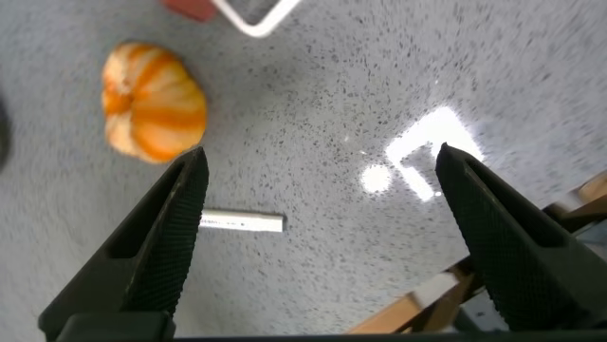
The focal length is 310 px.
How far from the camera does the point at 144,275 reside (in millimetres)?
71

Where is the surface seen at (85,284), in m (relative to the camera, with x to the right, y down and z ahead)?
(-0.047, 0.025, 0.067)

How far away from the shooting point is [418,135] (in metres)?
0.289

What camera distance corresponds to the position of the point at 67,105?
31.4 cm

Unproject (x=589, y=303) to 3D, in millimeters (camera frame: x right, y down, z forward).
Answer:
(59, 27, 62)

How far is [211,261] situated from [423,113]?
0.274m

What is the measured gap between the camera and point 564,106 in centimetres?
26.9

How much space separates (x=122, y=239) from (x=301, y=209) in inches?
9.78

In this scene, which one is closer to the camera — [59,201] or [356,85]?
[356,85]

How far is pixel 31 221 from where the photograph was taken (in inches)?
14.03

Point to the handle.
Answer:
(256, 30)

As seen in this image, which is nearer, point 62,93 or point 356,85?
point 356,85

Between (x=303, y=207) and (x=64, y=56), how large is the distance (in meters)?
0.282

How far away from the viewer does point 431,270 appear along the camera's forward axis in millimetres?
327

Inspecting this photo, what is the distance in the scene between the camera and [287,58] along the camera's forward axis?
0.281 m

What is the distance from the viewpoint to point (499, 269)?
86 millimetres

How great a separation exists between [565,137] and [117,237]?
0.355 meters
